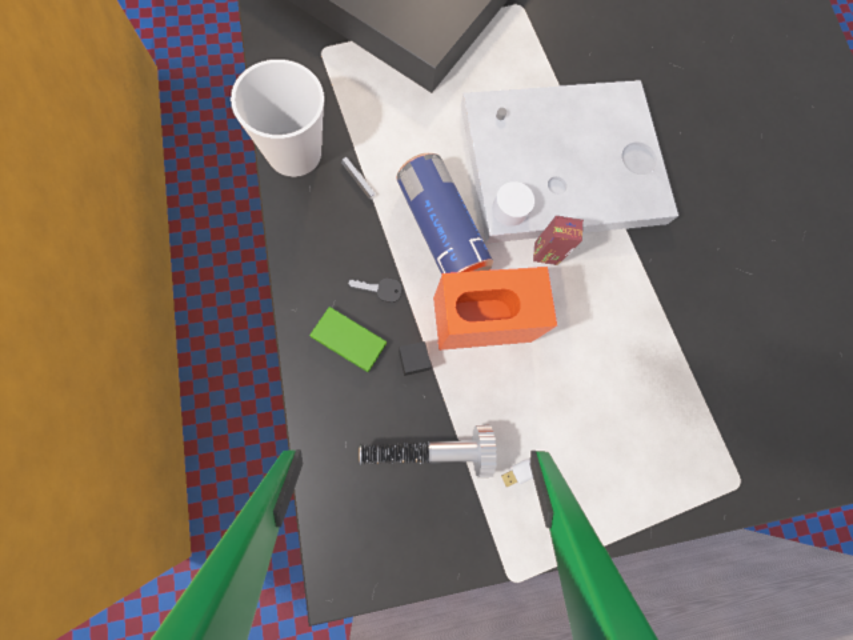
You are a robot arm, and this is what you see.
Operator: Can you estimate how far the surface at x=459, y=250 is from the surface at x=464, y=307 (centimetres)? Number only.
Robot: 5.6
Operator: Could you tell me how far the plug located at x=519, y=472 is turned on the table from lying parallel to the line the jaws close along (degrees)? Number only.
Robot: 25
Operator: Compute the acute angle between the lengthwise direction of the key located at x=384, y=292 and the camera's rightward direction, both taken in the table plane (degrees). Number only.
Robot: 10
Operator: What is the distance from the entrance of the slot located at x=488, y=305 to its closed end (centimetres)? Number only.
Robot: 3.8
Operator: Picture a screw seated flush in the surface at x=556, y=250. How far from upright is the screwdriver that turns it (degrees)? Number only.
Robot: 90
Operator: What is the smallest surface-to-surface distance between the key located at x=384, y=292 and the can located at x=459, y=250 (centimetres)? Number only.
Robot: 4.3
